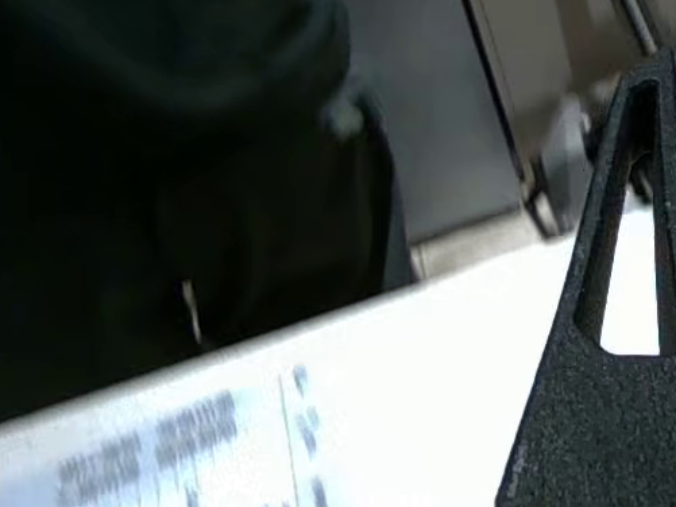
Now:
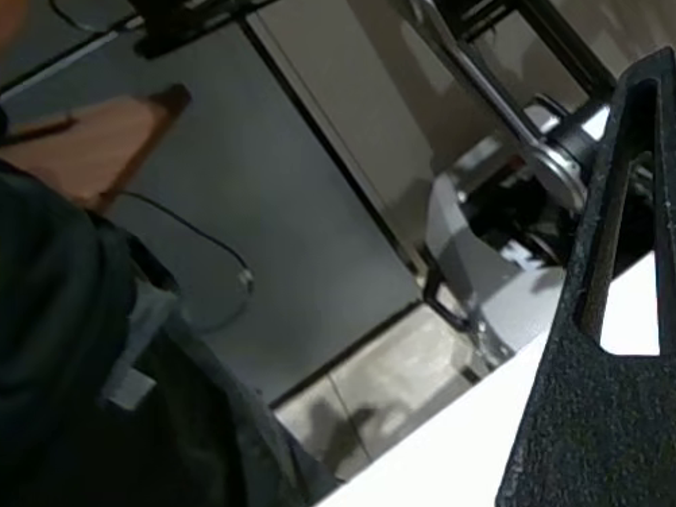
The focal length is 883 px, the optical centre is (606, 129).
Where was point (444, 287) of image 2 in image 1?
[544, 198]
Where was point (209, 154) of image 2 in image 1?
[373, 15]
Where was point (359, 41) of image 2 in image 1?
out of view
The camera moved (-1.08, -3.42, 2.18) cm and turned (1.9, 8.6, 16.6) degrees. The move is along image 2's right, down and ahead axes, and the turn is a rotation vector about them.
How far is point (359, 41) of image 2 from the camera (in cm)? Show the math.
Match in image 1: out of view, so can't triangulate
Depth by eye ≈ 155.2 cm
